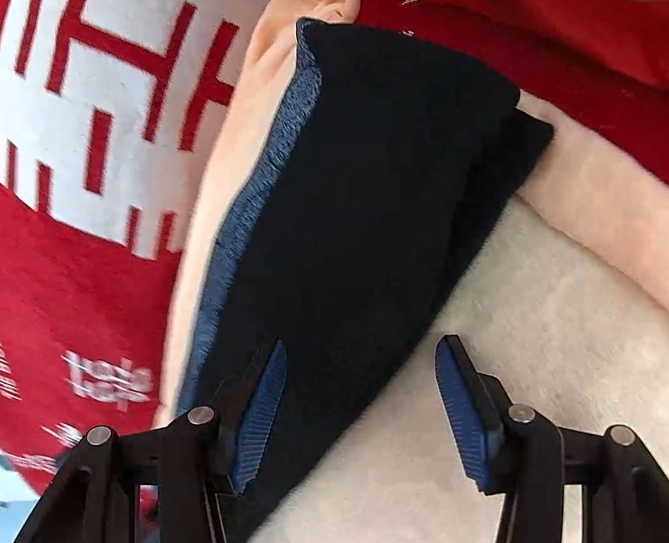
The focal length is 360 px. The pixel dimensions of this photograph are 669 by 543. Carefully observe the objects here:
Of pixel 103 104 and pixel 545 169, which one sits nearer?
pixel 545 169

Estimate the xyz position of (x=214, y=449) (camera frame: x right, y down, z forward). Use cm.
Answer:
(-2.7, 4.0, 7.2)

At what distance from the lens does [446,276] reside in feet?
0.409

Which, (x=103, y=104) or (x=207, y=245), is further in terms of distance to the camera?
(x=207, y=245)

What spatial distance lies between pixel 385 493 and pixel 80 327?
1.420 ft

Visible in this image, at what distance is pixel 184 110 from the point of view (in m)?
0.274

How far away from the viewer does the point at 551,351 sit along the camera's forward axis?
0.311ft

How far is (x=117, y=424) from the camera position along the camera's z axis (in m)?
0.589

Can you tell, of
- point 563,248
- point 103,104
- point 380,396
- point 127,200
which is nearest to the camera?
point 563,248

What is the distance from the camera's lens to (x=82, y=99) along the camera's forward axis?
0.743ft

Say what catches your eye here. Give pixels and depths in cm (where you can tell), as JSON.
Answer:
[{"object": "folded pants", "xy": [368, 205]}, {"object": "cushion", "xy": [574, 352], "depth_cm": 8.9}]

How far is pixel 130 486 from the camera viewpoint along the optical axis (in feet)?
0.217

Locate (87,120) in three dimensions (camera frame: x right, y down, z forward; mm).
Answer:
(-216, -125, 240)

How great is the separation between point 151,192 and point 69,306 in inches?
7.83

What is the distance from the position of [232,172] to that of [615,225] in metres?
0.277

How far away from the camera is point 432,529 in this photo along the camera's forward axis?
0.122 metres

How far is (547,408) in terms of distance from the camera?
93 millimetres

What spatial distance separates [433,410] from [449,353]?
0.124ft
